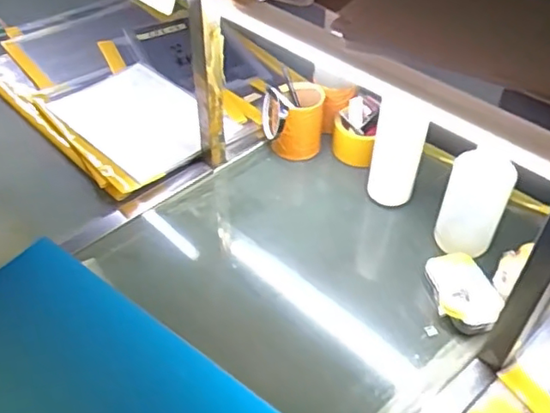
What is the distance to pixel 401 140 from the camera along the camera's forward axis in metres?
0.89

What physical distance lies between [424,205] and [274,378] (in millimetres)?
338

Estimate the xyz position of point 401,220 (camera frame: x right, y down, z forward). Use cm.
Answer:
(18.4, 2.1, 89.5)

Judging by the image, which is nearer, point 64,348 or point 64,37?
point 64,348

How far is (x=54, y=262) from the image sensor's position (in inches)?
31.17

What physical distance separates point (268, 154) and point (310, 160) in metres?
0.07

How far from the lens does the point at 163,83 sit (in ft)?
3.48

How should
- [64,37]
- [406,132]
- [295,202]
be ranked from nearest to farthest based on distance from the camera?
[406,132] → [295,202] → [64,37]

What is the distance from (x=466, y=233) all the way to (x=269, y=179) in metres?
0.32

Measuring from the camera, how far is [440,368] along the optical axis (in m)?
0.72

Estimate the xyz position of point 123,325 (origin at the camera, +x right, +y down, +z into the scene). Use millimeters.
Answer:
(-199, 156, 749)

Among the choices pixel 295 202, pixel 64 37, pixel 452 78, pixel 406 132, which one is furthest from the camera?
pixel 64 37

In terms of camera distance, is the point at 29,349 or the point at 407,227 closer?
the point at 29,349

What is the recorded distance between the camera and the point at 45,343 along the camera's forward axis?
28.89 inches

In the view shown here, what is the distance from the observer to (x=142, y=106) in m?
1.04

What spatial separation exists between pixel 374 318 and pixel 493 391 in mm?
162

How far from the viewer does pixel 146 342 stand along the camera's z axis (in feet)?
2.42

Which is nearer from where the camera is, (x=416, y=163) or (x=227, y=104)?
(x=416, y=163)

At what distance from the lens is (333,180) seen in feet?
3.23

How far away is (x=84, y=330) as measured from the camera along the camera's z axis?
29.30 inches

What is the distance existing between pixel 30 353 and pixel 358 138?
0.57m

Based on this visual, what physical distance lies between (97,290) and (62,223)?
0.13 m

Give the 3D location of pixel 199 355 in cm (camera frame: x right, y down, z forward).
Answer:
(-9.5, 18.7, 72.5)
